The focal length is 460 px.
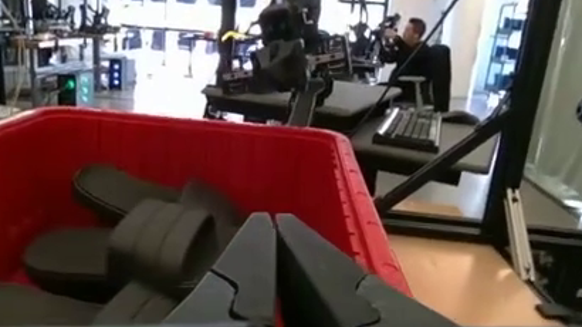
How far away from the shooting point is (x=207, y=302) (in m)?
0.064

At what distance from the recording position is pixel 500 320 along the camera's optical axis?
624 mm

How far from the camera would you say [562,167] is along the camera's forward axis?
3.813 metres

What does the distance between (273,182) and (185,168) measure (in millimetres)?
121

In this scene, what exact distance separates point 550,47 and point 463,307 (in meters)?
0.421

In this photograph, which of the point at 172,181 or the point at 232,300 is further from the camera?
the point at 172,181

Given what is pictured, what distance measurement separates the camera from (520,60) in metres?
0.765

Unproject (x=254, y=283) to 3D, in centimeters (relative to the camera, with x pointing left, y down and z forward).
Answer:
(0.6, 1.8, 7.1)

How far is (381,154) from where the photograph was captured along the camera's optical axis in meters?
1.125

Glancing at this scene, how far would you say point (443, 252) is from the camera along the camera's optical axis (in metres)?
0.793

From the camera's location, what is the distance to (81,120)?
592 millimetres

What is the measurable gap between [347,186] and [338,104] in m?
0.860

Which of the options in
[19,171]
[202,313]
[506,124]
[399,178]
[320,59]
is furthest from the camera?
[399,178]

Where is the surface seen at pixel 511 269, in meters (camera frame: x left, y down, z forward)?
(-0.338, 0.163, 0.766)

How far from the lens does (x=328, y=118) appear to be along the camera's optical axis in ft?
3.901

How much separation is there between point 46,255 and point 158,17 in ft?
16.830

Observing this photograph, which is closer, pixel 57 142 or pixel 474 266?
pixel 57 142

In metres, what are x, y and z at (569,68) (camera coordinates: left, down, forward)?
(-2.142, -0.739, 3.831)

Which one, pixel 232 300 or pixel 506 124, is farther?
pixel 506 124

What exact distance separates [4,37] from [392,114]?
381.8 centimetres

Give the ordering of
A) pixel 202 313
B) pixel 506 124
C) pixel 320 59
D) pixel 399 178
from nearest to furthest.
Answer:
pixel 202 313 → pixel 320 59 → pixel 506 124 → pixel 399 178

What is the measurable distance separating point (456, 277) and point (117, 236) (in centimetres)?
50.6

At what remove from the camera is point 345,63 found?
2.168ft
